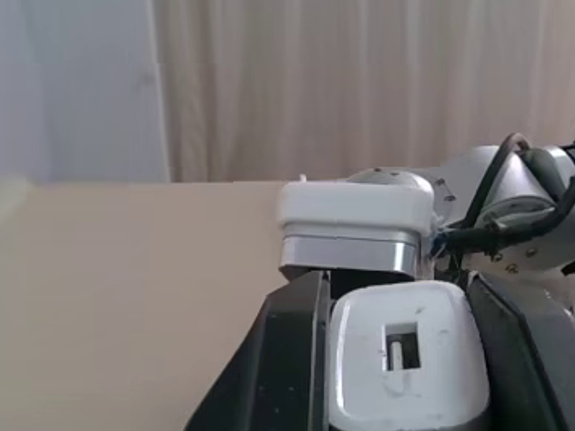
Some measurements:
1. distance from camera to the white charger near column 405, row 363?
83 millimeters.
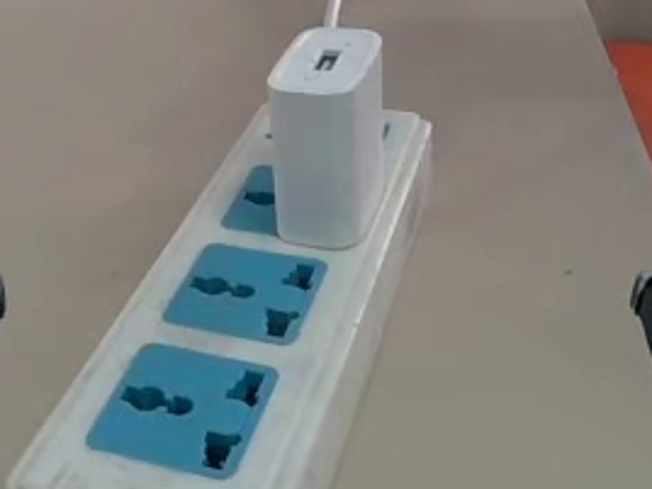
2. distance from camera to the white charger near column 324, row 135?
233 millimeters.
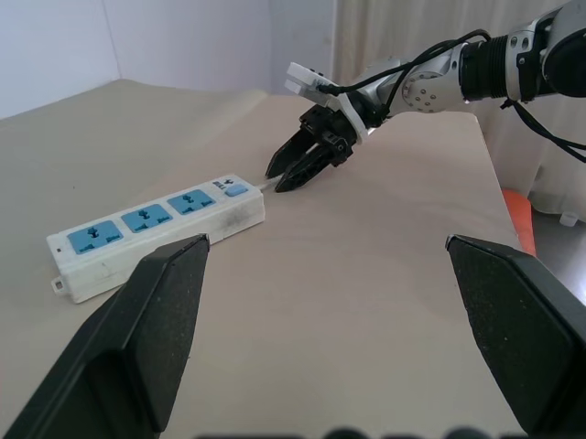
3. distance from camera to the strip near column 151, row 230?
284 millimeters.
